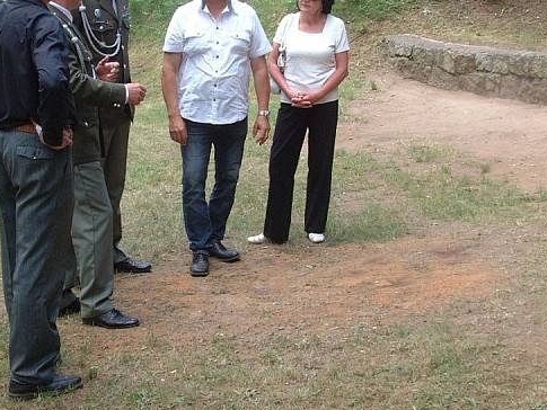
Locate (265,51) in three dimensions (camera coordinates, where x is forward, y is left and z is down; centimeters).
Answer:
(576, 5, -91)

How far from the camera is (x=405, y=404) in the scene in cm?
385

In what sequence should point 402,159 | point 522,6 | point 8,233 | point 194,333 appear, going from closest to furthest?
point 8,233 < point 194,333 < point 402,159 < point 522,6

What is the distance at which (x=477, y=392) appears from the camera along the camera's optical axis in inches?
154

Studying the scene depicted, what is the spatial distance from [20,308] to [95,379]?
1.69 feet

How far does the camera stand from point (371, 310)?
4958mm

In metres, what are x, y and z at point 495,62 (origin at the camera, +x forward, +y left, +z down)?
(10.67, -2.41, -1.55)

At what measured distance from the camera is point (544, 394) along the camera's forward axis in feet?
12.7

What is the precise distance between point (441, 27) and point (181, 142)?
7.96 m

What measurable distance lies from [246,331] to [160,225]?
2.28 meters

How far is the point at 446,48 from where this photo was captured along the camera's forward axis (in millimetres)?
11360

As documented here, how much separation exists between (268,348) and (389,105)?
678cm

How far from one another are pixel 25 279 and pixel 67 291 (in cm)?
119

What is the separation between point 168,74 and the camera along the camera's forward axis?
18.4 feet

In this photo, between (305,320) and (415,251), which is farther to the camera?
(415,251)

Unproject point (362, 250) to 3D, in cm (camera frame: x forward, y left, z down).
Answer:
(616, -55, 28)

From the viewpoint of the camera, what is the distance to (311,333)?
4.67 metres

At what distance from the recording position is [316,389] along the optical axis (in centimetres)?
403

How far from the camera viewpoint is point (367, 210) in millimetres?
7135

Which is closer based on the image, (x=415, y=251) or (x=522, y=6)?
(x=415, y=251)

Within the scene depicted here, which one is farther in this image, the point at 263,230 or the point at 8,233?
the point at 263,230

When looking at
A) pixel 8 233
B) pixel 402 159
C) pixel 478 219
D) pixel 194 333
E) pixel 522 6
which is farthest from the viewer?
pixel 522 6

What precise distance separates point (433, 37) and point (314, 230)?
688 cm
